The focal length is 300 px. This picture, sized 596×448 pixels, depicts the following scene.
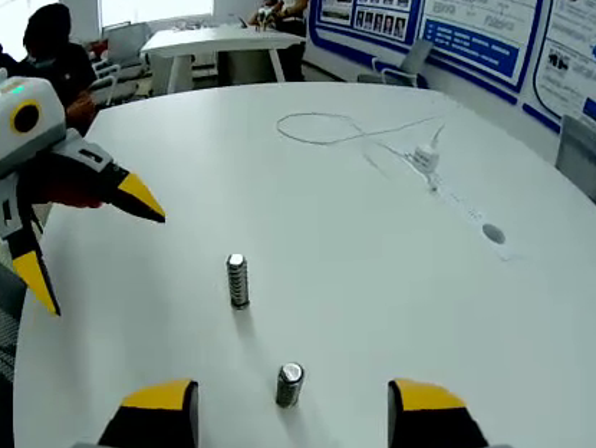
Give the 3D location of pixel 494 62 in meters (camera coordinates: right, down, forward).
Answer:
(1.414, -1.193, 1.622)

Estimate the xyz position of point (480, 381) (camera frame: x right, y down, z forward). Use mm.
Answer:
(164, 137, 208)

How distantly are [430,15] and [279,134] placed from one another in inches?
99.75

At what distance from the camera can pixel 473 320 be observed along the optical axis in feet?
0.846

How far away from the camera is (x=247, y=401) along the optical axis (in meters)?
0.191

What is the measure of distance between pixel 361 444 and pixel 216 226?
0.261 meters

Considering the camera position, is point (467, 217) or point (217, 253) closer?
point (217, 253)

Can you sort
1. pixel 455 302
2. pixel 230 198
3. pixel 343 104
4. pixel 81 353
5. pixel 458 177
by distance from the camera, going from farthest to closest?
pixel 343 104 → pixel 458 177 → pixel 230 198 → pixel 455 302 → pixel 81 353

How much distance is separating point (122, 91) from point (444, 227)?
96.89 inches

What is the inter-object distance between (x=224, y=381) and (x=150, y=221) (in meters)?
0.212

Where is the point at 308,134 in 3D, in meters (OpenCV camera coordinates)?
(0.018, -0.163, 0.535)

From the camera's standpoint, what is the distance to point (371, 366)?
0.221 metres

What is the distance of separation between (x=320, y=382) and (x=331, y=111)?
58.0 centimetres

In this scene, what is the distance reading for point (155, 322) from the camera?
0.762 ft

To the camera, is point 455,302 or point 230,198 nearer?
point 455,302

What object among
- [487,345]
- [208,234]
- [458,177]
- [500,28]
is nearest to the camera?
[487,345]

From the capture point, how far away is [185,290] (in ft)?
0.858

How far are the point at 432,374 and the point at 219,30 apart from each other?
2994mm

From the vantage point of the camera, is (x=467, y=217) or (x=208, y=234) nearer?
(x=208, y=234)

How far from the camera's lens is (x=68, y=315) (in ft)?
0.721

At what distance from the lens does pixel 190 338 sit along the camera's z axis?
226 mm

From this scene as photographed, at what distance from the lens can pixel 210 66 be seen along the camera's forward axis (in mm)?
3767

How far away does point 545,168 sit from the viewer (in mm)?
624
